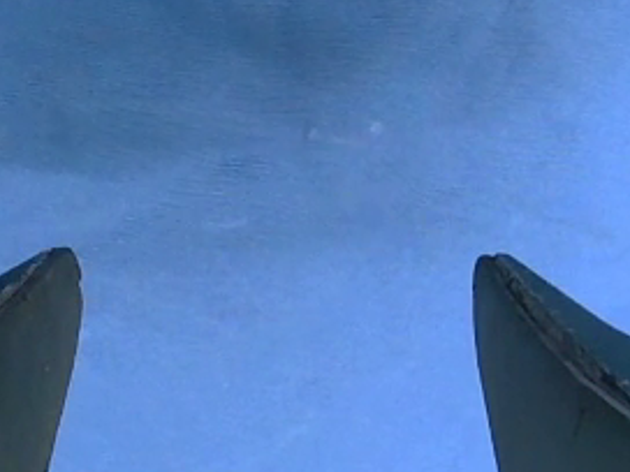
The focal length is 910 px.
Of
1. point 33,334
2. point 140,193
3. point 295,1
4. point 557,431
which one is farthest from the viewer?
point 140,193

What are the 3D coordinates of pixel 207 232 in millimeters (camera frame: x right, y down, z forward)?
(-21, -1, 180)

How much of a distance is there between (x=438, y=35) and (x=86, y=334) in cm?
9.7

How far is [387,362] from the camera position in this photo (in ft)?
0.708

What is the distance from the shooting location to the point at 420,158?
6.91 inches

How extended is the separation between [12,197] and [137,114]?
2.9cm

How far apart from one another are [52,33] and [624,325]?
0.486 feet

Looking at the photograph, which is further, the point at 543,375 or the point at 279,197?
the point at 279,197

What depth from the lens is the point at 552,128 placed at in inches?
6.90

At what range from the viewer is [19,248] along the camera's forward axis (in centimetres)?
17.6

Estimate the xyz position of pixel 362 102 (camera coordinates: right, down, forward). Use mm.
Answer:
(9, -24, 165)

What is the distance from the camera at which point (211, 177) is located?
17.1 centimetres

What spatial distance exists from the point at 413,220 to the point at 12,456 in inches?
3.74

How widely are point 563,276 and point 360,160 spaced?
0.061 meters

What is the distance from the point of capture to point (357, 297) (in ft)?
0.654

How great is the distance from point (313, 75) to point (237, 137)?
0.73 inches

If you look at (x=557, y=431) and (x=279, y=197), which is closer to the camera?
(x=557, y=431)

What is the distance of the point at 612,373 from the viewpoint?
0.094m

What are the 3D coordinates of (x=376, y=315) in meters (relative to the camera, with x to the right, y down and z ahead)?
(0.014, 0.017, 0.204)

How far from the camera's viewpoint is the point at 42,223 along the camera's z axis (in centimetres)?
17.3

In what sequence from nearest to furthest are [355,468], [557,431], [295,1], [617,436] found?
[617,436], [557,431], [295,1], [355,468]

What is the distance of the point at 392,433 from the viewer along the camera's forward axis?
0.773 feet

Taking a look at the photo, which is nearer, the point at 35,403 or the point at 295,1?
the point at 35,403
